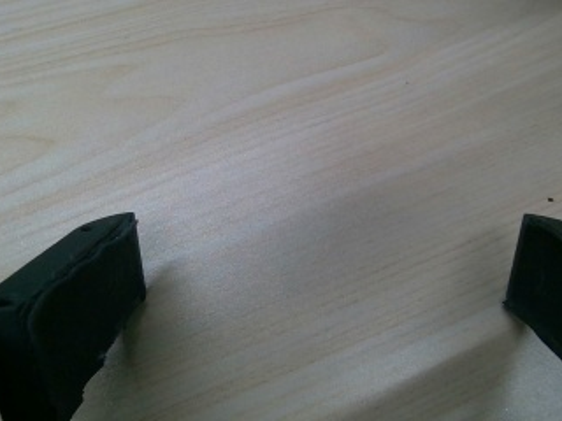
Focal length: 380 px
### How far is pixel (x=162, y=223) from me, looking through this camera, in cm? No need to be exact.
~12 cm

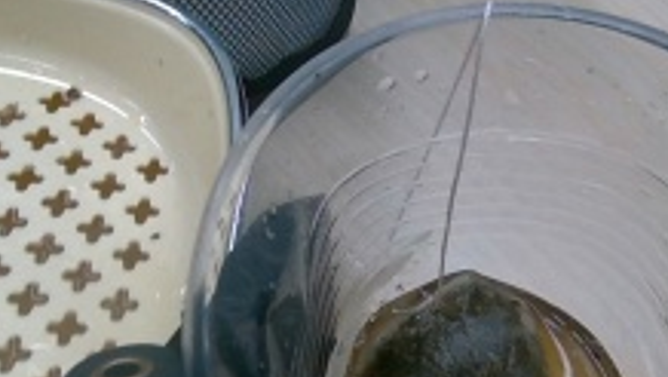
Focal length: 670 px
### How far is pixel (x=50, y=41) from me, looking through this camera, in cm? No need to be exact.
~19 cm

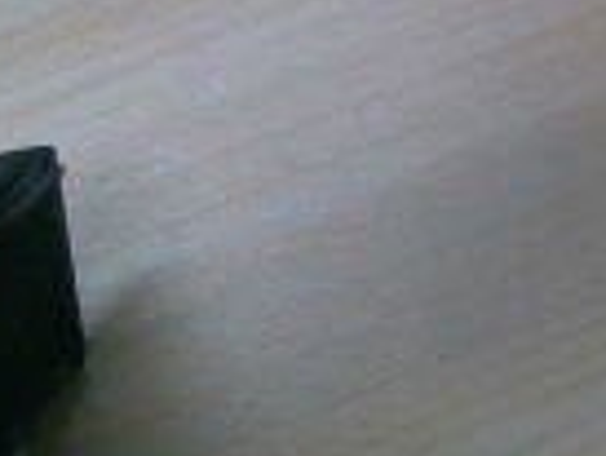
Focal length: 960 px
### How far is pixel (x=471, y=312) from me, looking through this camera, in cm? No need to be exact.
~11 cm

